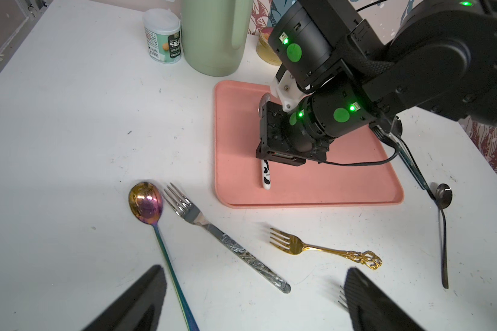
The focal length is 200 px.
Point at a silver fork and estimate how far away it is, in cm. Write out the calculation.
Location: (185, 208)
Opposite edges: (163, 189), (281, 291)
Span in the image = sqrt((281 - 163)^2 + (291 - 189)^2) = 156 px
Physical span: about 21.6 cm
Distance from the camera = focal length * physical span / span in the image = 200 * 21.6 / 156 = 27.7 cm
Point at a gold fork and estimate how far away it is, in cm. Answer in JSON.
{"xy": [291, 246], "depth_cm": 31.0}
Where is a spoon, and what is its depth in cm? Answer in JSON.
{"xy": [144, 198], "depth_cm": 27.0}
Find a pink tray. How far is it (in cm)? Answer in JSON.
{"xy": [313, 184], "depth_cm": 37.8}
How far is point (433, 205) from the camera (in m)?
0.435
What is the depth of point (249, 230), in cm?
30.8
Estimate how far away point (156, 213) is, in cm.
27.5
